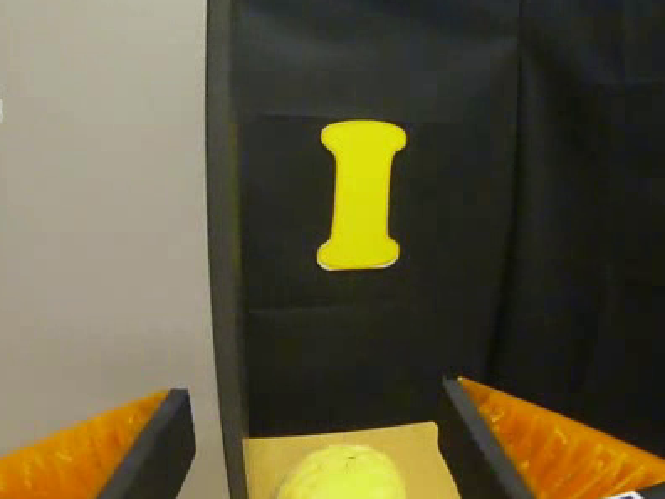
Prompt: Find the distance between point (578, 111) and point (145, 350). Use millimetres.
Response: Close to 869 mm.

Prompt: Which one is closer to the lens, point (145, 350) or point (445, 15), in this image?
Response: Point (145, 350) is nearer the lens.

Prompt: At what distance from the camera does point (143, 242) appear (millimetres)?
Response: Roughly 349 mm from the viewpoint.

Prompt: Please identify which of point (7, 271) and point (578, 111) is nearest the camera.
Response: Point (7, 271) sits closer.

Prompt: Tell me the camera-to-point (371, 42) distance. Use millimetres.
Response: 923 mm, roughly.

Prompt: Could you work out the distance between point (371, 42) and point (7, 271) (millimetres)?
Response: Around 807 mm.

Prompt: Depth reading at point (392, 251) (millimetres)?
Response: Depth: 1035 mm.

